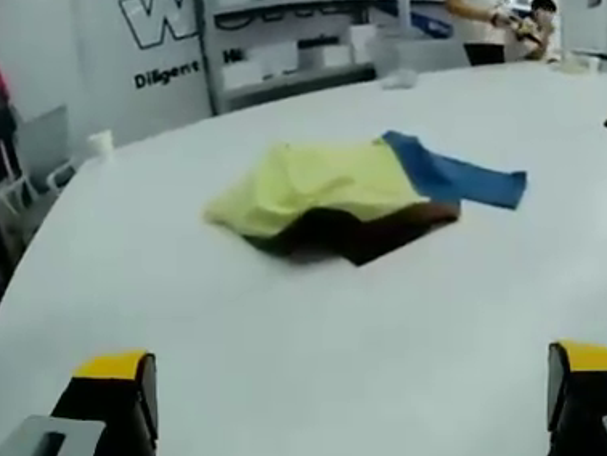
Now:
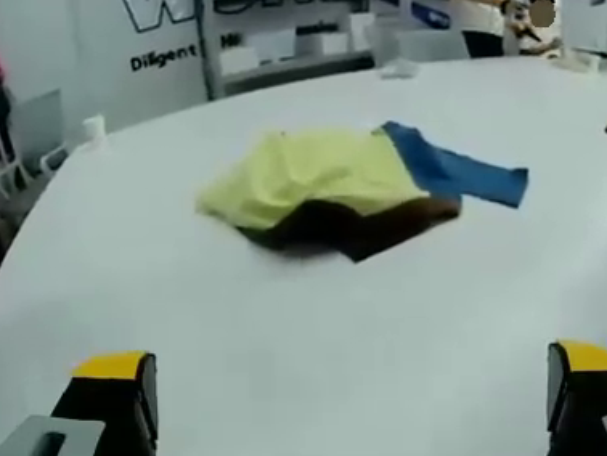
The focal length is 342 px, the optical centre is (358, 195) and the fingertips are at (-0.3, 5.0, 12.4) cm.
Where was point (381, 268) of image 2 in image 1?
[383, 273]
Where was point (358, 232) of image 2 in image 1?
[361, 237]
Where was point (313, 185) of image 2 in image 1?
[317, 193]
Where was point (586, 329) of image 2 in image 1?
[586, 329]
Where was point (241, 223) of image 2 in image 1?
[247, 232]
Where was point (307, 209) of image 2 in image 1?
[311, 217]
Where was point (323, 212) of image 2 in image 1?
[326, 219]
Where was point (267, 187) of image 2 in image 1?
[272, 196]
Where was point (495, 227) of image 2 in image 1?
[494, 229]
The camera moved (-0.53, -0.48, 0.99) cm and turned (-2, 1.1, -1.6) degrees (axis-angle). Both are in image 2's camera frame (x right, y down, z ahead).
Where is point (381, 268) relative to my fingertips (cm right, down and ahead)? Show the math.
In image 1: (383, 273)
Lens distortion: small
Corrected for the turn = (383, 273) rotated by (2, -1.1, 1.6) degrees = (374, 261)
Parallax in x = 374 - 381 = -7 px, too small to triangulate
Depth by eye ≈ 28.5 cm
Right of the camera = (x - centre x) · depth / focal length = (381 - 358) · 28.5 / 342 = 1.9 cm
Down from the camera = (y - centre y) · depth / focal length = (268 - 195) · 28.5 / 342 = 6.1 cm
Offset = (right, down, depth) - fingertips = (1.9, 6.1, 28.5) - (-0.3, 5.0, 12.4) = (2.2, 1.1, 16.1) cm
Between the fingers? no
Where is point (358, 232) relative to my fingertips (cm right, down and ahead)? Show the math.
In image 1: (361, 237)
Lens distortion: small
Corrected for the turn = (361, 237) rotated by (2, -1.1, 1.6) degrees = (353, 225)
Parallax in y = 225 - 232 = -7 px, too small to triangulate
Depth by eye ≈ 31.8 cm
Right of the camera = (x - centre x) · depth / focal length = (358 - 358) · 31.8 / 342 = 0.0 cm
Down from the camera = (y - centre y) · depth / focal length = (232 - 195) · 31.8 / 342 = 3.4 cm
Offset = (right, down, depth) - fingertips = (0.0, 3.4, 31.8) - (-0.3, 5.0, 12.4) = (0.3, -1.6, 19.4) cm
Between the fingers? no
